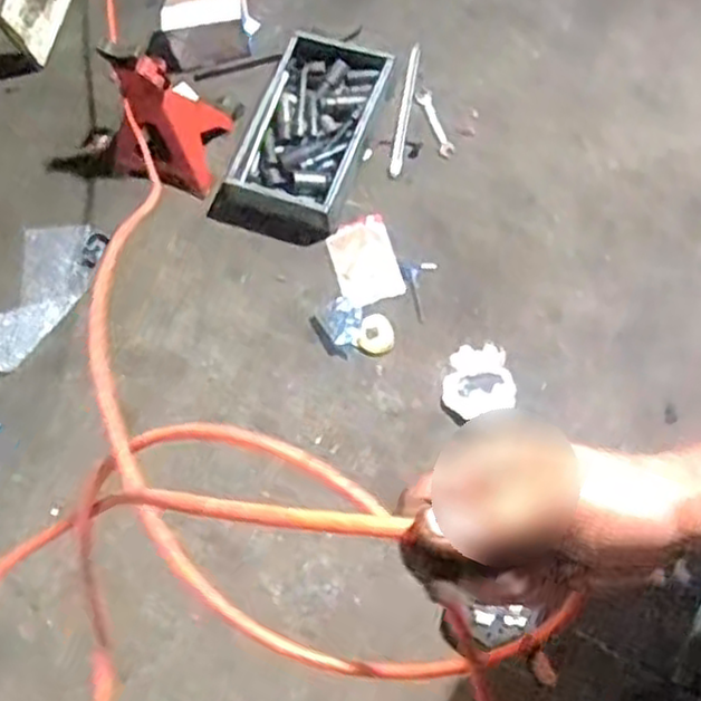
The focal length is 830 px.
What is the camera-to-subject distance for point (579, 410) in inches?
57.79

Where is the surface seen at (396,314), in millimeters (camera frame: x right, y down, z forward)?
(81, -62, 1455)

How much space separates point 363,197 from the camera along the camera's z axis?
60.13 inches

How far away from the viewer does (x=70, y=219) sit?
154.1cm

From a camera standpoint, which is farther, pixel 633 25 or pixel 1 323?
pixel 633 25

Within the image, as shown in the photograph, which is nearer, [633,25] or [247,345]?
[247,345]

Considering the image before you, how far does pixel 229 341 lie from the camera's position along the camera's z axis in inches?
56.45

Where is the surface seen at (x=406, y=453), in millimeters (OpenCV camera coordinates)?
(97, 180, 1423)

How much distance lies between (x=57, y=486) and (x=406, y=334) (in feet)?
2.208

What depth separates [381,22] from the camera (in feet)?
5.270

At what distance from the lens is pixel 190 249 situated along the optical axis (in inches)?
58.70

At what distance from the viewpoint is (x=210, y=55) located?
1615 mm

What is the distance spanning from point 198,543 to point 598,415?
28.66 inches

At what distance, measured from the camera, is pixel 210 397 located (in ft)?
4.619

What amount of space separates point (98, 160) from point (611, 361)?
0.997 m

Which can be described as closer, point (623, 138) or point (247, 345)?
point (247, 345)

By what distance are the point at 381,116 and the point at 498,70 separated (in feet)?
0.802

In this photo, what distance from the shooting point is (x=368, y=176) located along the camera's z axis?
5.051ft

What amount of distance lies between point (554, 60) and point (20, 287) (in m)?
1.071

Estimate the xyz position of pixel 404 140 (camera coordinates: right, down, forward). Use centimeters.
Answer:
(9.9, -38.4, 154.5)

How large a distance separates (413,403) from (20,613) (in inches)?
29.02
